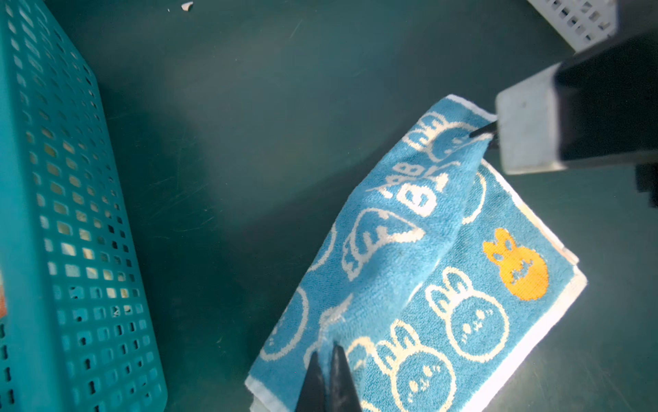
1. Estimate how far from the lens the surface at 409,49 is. Give it in cm. Reply in plain English.
In this image, the depth of the surface at 409,49 is roughly 22.3 centimetres.
2. How far is the surface at 72,49 from me, looking through this camera (cm)? Reply in plain English.
The depth of the surface at 72,49 is 17.1 centimetres.
3. So how far is the surface at 508,375 from the surface at 484,263 (cm)? Reply in plain English.
The segment joining the surface at 508,375 and the surface at 484,263 has a length of 7.8 centimetres.
